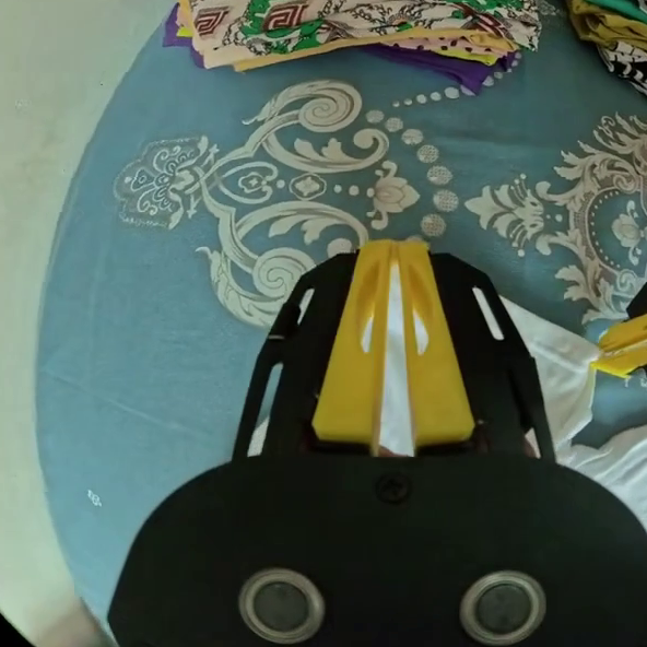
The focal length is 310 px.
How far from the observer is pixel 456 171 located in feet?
0.920

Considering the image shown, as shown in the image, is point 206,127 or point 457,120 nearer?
point 457,120

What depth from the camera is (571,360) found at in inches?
9.80

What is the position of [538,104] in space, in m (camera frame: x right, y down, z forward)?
(0.260, -0.266, 0.251)

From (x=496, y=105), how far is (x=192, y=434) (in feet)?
1.747

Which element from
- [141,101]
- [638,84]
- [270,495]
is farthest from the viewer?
[141,101]

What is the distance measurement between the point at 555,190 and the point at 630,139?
0.174 meters

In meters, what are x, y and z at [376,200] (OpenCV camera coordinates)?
(0.053, -0.127, 0.300)

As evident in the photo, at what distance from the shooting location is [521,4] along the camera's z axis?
0.488 ft

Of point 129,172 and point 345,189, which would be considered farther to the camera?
point 129,172

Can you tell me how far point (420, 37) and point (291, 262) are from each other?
0.303 meters

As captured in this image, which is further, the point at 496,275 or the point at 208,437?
the point at 208,437

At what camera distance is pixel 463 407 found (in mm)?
66

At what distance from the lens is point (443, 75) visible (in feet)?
0.922

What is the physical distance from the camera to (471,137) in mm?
275

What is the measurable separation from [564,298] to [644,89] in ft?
1.259

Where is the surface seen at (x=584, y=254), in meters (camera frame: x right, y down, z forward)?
(0.278, -0.063, 0.246)

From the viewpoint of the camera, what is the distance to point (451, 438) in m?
0.064

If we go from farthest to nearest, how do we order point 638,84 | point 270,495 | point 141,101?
1. point 141,101
2. point 638,84
3. point 270,495

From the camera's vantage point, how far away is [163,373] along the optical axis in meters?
0.349

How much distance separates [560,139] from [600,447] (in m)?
0.375

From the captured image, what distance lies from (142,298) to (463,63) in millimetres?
487

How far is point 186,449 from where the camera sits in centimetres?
34.3
